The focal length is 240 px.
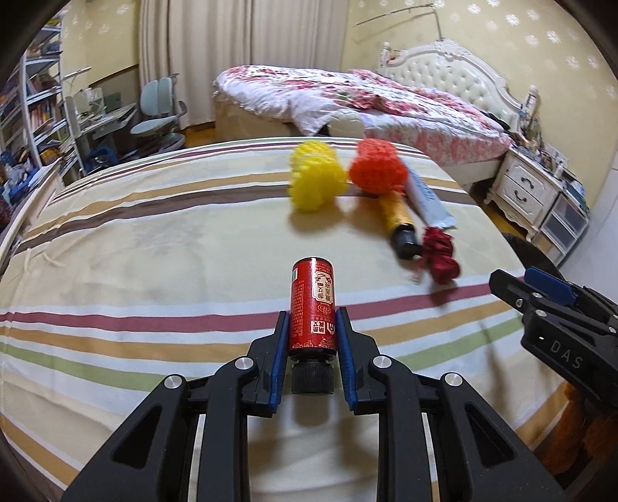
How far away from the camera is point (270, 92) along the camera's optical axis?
0.755 metres

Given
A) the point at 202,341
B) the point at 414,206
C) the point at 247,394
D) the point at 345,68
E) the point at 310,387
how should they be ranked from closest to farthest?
the point at 247,394
the point at 310,387
the point at 202,341
the point at 414,206
the point at 345,68

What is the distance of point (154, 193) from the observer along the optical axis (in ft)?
0.764

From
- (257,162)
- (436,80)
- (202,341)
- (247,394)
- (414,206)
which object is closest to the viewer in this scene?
(247,394)

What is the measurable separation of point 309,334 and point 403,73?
297.5 centimetres

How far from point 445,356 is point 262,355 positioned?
11.7cm

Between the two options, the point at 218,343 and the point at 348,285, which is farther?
the point at 348,285

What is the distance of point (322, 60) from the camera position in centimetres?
224.5

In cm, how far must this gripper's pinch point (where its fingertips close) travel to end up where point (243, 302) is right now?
4.8

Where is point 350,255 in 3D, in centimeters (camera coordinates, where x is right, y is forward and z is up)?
(2.9, 18.1, 0.3)

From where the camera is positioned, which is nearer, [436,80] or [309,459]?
[309,459]

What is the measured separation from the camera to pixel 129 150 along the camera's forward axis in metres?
1.815

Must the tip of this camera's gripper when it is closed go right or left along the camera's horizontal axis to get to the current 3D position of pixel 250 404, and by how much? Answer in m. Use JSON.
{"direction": "left", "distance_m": 0.020}

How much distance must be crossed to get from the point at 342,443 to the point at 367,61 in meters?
3.549

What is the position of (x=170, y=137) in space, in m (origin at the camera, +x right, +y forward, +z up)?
(-1.437, 1.846, 1.236)

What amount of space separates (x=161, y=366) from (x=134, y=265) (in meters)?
0.097

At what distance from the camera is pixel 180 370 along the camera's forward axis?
0.112 metres

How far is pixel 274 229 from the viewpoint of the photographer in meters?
0.196

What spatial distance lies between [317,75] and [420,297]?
85.29 inches

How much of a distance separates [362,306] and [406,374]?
0.082 metres

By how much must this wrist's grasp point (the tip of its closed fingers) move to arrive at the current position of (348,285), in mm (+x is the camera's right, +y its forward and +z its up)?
(25, 32, 17)

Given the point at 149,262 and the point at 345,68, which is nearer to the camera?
the point at 149,262

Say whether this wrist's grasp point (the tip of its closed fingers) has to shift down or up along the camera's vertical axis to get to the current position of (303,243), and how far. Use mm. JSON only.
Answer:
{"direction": "up", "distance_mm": 48}

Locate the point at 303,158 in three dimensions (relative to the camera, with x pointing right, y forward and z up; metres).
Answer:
(-0.008, 0.198, 0.091)

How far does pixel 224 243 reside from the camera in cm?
18.2

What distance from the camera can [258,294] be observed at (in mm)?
153

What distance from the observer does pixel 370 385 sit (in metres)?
0.070
